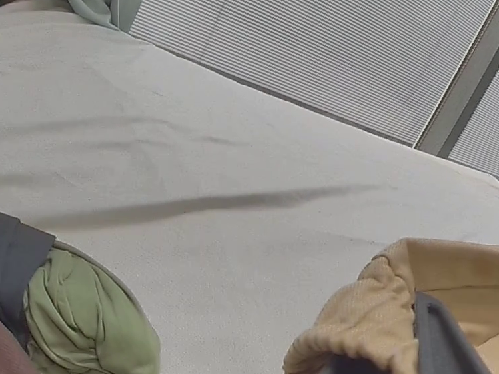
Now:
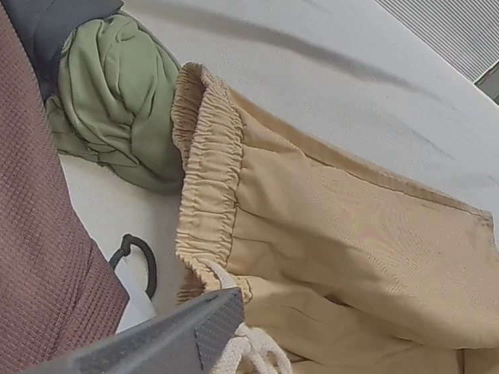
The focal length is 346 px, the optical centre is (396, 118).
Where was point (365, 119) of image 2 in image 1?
[300, 249]
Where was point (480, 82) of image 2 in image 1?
[424, 135]
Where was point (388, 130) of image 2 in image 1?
[324, 250]
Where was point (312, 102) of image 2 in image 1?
[244, 255]
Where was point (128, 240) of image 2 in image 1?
out of view
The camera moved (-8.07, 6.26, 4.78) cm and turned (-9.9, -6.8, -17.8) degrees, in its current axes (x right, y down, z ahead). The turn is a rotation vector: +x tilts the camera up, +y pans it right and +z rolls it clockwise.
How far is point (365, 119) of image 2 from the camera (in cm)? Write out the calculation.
In image 1: (300, 249)
Lens distortion: too large to triangulate
Depth by eye ≈ 47.1 cm
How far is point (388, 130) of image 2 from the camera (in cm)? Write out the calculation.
In image 1: (324, 250)
Lens distortion: too large to triangulate
Depth by eye ≈ 49.9 cm
